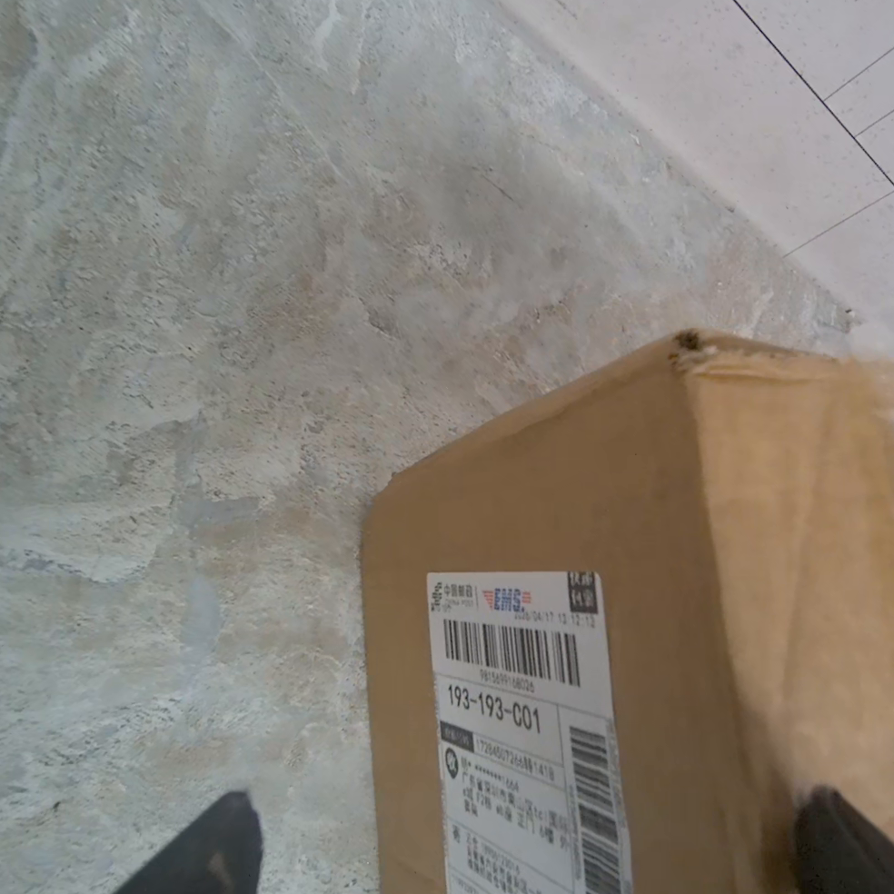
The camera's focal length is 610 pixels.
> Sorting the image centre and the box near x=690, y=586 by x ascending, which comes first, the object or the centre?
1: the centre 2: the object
1
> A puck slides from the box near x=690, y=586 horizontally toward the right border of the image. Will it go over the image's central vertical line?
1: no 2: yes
1
